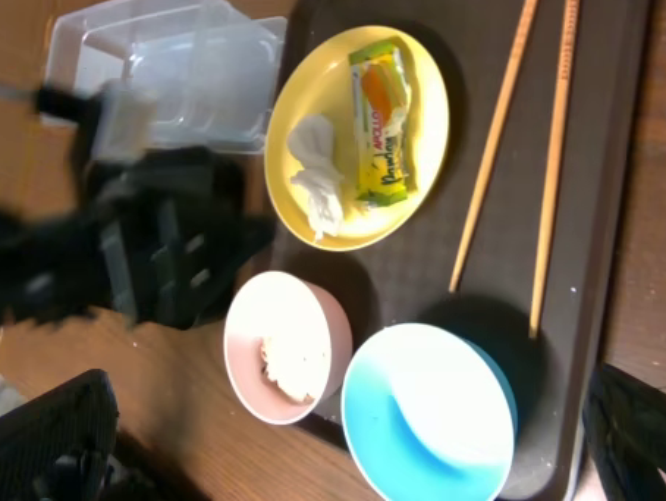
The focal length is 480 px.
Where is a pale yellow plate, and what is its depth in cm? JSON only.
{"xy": [317, 90], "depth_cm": 42.8}
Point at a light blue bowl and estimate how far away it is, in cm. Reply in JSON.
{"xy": [411, 472], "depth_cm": 32.8}
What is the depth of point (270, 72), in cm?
46.9
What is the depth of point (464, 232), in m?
0.335
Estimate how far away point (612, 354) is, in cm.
27.8
